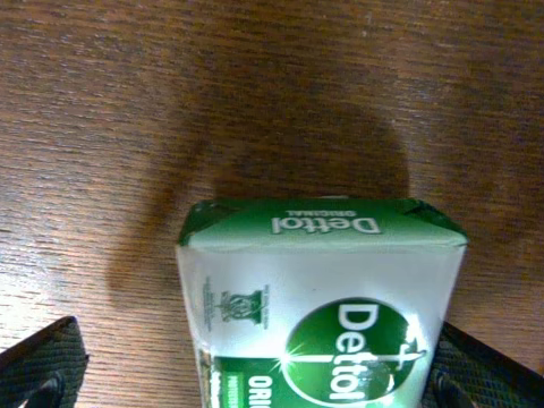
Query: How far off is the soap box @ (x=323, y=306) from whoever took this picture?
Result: That's 7.0 cm.
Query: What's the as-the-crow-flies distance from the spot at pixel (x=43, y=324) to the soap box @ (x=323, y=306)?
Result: Straight line: 8.7 cm.
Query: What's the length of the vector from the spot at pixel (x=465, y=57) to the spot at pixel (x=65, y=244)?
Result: Looks like 10.8 cm.
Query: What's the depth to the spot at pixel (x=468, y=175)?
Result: Its depth is about 9.3 cm.
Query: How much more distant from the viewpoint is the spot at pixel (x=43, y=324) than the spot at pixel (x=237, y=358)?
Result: That's about 3.1 cm.
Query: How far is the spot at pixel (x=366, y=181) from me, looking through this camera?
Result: I'd say 9.2 cm.
